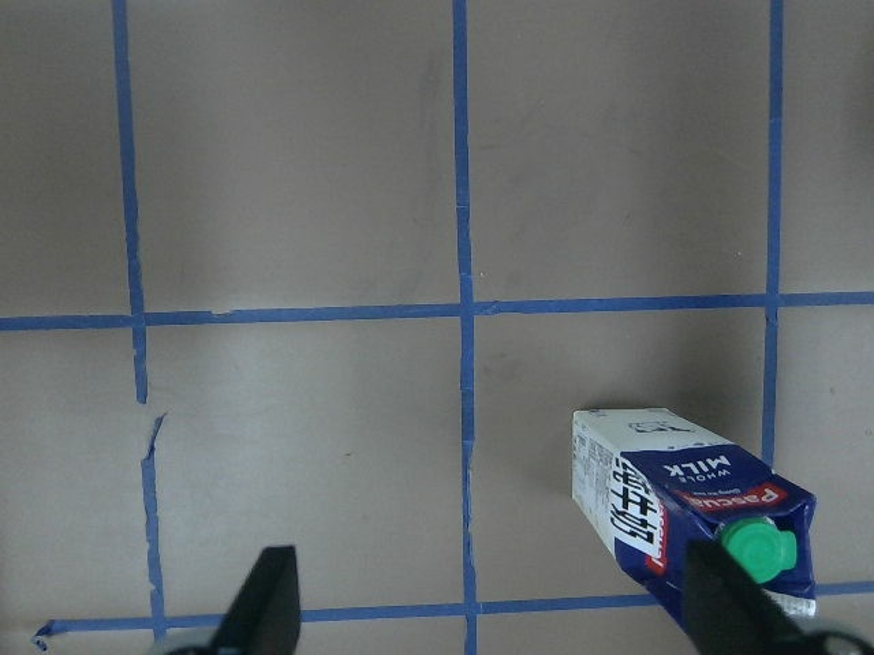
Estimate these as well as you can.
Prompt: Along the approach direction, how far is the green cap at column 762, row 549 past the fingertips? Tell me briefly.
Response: Roughly 139 mm ahead of the tips.

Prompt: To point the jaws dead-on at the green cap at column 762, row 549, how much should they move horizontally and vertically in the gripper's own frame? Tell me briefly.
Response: You'd move 143 mm to the right and 65 mm down.

